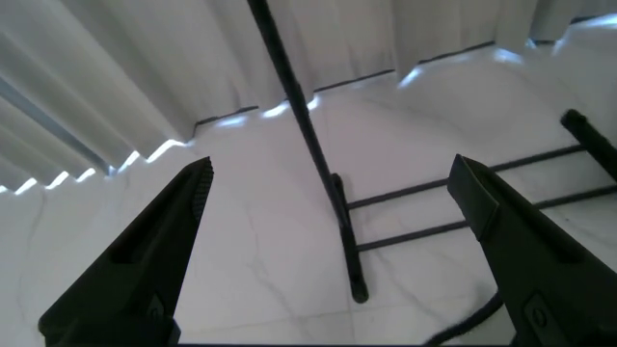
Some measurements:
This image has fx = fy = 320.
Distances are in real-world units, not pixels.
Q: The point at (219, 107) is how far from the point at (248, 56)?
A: Around 272 mm.
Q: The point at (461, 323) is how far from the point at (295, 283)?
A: Around 406 mm.
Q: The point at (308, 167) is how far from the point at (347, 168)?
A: Around 139 mm.
